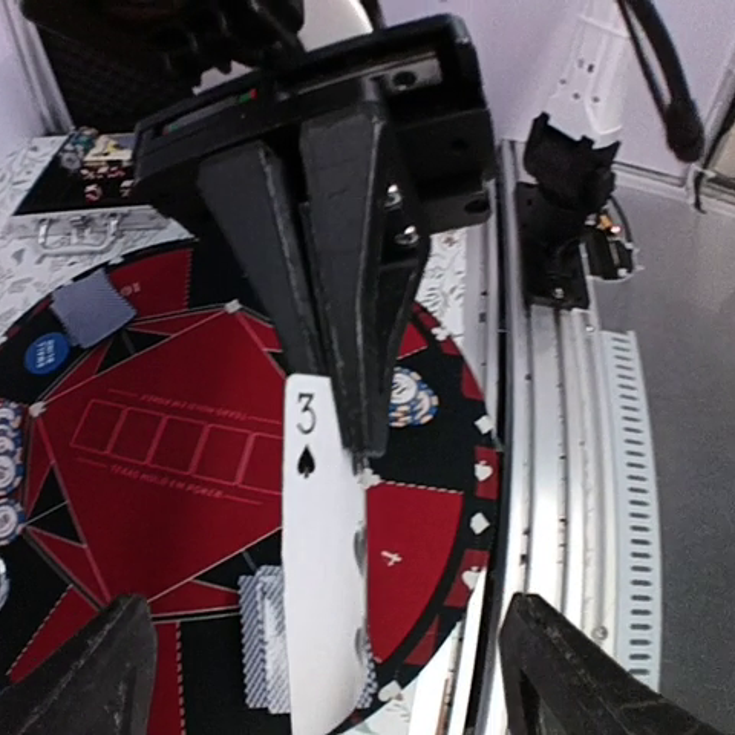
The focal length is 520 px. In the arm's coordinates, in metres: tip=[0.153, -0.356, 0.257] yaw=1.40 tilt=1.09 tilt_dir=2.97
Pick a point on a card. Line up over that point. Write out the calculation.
Card: at (325, 596)
Spot straight below the gripper: (328, 631)
Gap right in the image: about 0.000 m
Gap up in the image: about 0.007 m
Image right, in the arm's axes = (cos(yaw), sin(yaw)) = (cos(1.40), sin(1.40)) = (0.170, 0.985)
Image up, in the arm's axes = (-sin(yaw), cos(yaw)) = (-0.985, 0.170)
Move = gap right * image right + gap up * image up = 0.000 * (0.170, 0.985) + 0.007 * (-0.985, 0.170) = (-0.007, 0.001) m
New position = tip + move = (0.153, -0.356) + (-0.007, 0.001) = (0.146, -0.355) m
Distance to move = sqrt((-0.007)^2 + 0.001^2) = 0.007 m
Lined up before moving (within 0.02 m)? 0.007 < 0.02, so yes
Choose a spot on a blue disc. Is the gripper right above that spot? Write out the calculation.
Blue disc: at (46, 356)
Spot straight below the gripper: (328, 631)
Gap right in the image: about -0.262 m
Gap up in the image: about 0.255 m
Image right, in the arm's axes = (cos(yaw), sin(yaw)) = (cos(1.40), sin(1.40)) = (0.170, 0.985)
Image up, in the arm's axes = (-sin(yaw), cos(yaw)) = (-0.985, 0.170)
Move = gap right * image right + gap up * image up = -0.262 * (0.170, 0.985) + 0.255 * (-0.985, 0.170) = (-0.296, -0.215) m
New position = tip + move = (0.153, -0.356) + (-0.296, -0.215) = (-0.143, -0.571) m
Distance to move = sqrt((-0.296)^2 + (-0.215)^2) = 0.366 m
Lined up (within 0.02 m)? 0.366 >= 0.02, so no
